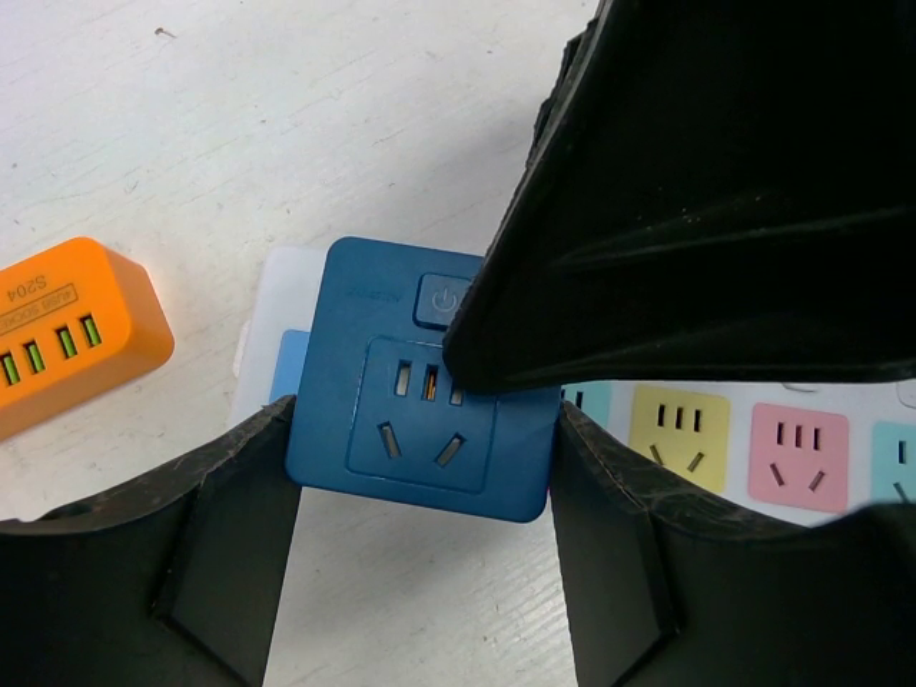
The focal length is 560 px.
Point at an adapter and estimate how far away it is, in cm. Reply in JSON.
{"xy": [83, 328], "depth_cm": 20.4}
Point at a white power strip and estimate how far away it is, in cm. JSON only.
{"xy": [702, 428], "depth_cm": 19.6}
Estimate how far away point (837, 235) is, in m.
0.073
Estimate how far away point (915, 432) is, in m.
0.194
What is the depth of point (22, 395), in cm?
19.9
